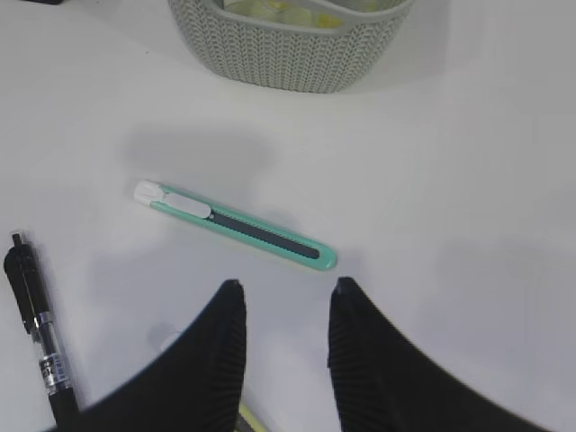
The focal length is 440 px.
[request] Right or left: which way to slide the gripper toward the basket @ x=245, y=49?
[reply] Should be left.
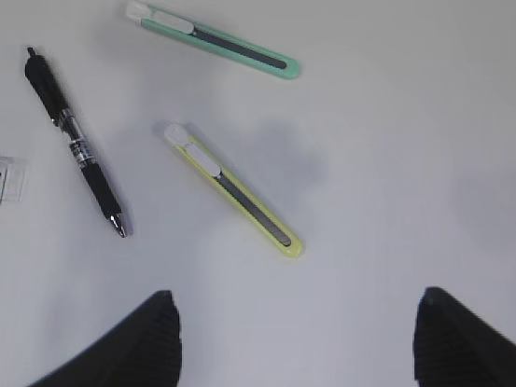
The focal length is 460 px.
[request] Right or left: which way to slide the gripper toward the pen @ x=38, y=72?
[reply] Should be left.
